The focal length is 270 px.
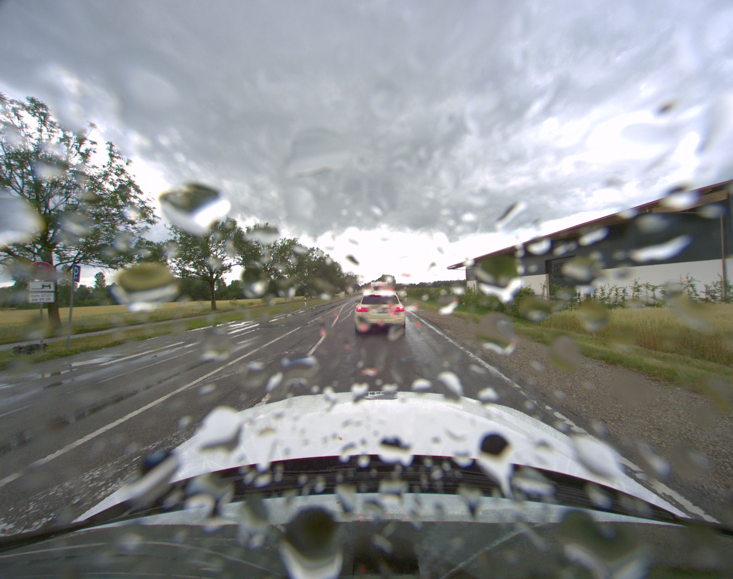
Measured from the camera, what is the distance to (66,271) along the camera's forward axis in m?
9.31

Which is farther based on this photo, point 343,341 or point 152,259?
point 152,259

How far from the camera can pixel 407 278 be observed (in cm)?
5282

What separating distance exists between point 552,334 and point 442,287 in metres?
25.2

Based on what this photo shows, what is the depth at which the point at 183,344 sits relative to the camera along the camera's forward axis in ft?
29.9

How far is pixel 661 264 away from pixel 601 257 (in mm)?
6383

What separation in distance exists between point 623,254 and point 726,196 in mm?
8658

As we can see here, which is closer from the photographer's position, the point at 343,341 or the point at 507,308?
the point at 343,341

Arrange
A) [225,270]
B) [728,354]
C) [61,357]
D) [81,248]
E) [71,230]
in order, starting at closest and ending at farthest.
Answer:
[728,354] < [61,357] < [71,230] < [81,248] < [225,270]

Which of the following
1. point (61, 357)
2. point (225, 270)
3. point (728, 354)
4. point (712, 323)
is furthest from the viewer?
point (225, 270)

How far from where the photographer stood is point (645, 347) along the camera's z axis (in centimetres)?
748

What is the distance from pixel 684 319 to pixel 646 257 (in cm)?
2404

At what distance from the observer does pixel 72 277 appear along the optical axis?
9.25 meters

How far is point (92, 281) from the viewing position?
988 cm

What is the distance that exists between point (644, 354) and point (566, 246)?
113 feet

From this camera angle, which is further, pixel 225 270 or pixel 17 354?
pixel 225 270

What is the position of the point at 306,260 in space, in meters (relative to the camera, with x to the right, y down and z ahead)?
(-12.95, -5.36, 54.47)

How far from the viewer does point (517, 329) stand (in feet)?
32.6

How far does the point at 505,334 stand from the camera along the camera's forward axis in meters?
9.54

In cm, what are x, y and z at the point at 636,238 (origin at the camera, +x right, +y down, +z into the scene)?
(2453, -449, 2544)

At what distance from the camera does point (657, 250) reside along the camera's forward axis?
77.3ft

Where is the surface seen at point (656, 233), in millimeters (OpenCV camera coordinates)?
(24512, -4578, 23565)

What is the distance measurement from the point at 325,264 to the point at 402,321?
59519 mm
